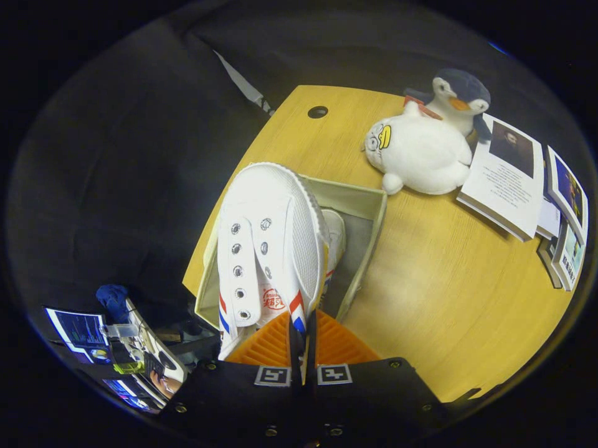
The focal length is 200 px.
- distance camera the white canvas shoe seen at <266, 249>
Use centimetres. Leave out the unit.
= 12.8
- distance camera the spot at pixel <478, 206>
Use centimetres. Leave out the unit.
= 24.9
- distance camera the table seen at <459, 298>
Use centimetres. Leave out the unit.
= 26.7
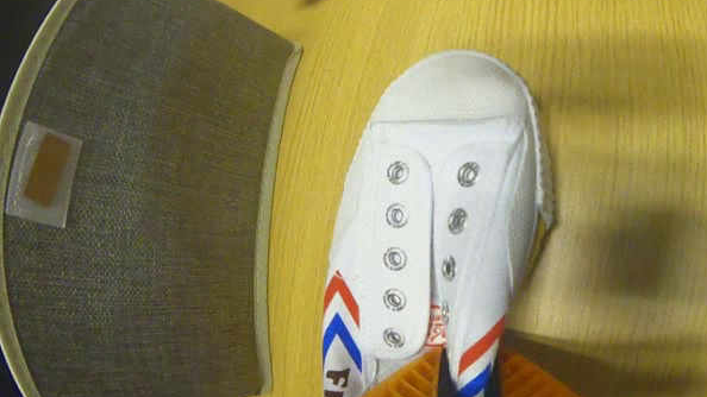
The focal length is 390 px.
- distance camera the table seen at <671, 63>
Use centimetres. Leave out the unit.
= 13.2
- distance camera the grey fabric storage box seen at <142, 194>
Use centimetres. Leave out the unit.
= 17.6
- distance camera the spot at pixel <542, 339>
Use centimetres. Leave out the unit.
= 15.4
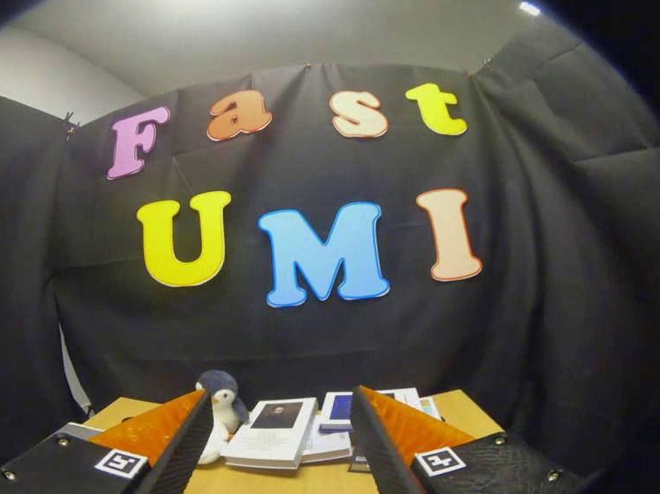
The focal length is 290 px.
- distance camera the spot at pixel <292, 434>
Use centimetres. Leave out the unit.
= 47.3
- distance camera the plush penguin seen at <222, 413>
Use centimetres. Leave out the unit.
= 54.2
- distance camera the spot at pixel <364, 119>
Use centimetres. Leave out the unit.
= 89.9
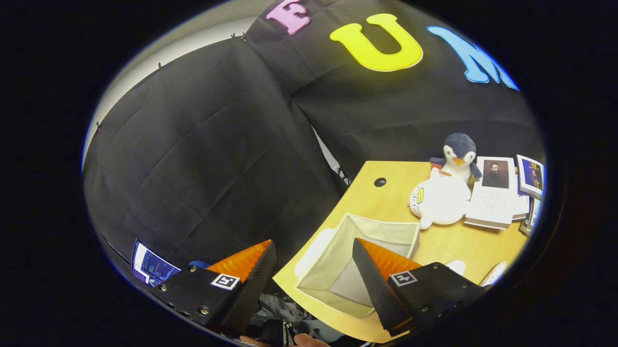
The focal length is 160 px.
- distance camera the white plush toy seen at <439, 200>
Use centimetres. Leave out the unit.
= 32.0
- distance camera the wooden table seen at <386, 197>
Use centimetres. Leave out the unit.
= 57.7
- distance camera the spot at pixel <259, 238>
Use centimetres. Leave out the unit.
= 84.9
